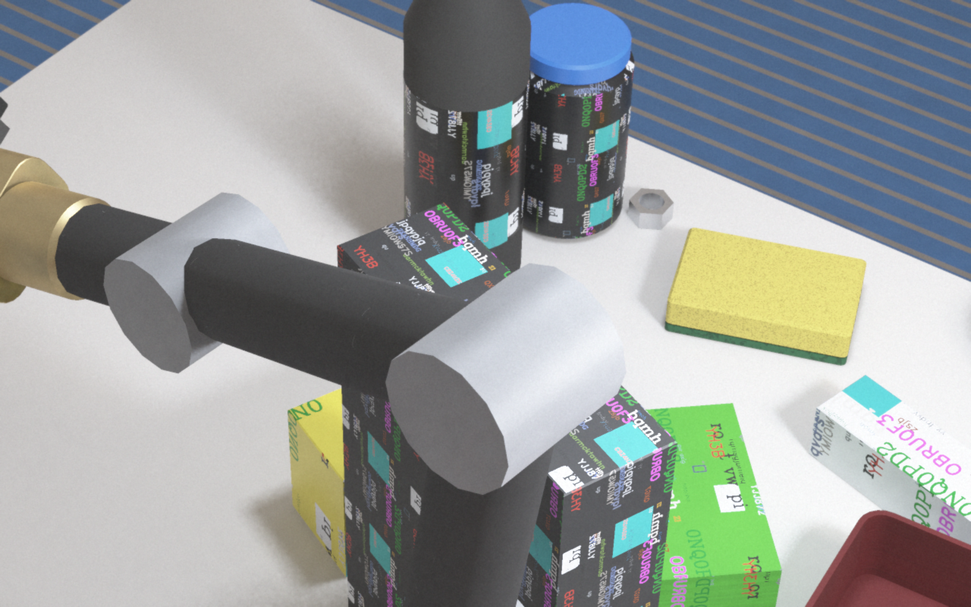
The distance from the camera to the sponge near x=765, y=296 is 1.37 metres.
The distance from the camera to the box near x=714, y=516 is 1.17 metres.
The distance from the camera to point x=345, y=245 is 1.03 metres.
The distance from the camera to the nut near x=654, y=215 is 1.45 metres.
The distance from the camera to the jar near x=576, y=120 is 1.38 metres.
